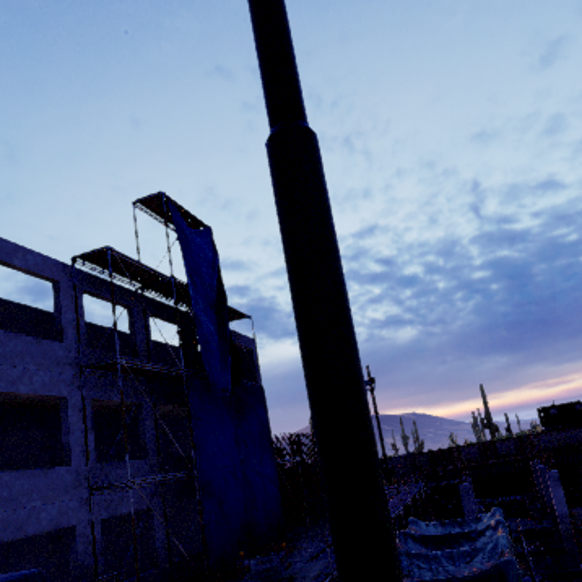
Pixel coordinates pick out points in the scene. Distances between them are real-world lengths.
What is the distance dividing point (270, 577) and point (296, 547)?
5.23 metres

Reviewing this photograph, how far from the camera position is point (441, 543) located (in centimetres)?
1072

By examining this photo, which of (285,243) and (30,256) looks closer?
(285,243)

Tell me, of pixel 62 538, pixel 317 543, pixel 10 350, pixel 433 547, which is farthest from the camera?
pixel 317 543

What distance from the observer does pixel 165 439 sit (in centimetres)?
2802

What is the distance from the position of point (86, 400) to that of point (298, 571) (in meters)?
9.44

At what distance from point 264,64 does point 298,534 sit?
27573 mm

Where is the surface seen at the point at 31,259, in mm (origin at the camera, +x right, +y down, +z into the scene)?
(-8307, -918, 17212)

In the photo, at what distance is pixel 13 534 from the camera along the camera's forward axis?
13.6m

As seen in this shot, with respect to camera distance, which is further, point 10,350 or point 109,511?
point 109,511

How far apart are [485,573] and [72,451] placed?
13374 mm

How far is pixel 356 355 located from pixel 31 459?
2056 cm

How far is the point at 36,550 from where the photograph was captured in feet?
61.0

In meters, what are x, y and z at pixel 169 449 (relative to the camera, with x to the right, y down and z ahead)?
(-6.66, 8.85, 28.19)

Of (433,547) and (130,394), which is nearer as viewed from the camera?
(433,547)

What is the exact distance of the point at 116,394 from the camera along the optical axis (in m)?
19.1

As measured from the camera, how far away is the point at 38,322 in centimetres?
2207

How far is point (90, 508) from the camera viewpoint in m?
16.1

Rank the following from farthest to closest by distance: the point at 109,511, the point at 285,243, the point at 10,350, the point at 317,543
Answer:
the point at 317,543, the point at 109,511, the point at 10,350, the point at 285,243

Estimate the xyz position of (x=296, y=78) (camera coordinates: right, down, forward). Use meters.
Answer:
(0.04, -1.35, 3.52)

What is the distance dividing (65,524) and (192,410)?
6324mm

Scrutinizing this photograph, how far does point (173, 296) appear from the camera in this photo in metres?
24.2

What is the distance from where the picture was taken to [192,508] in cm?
2862
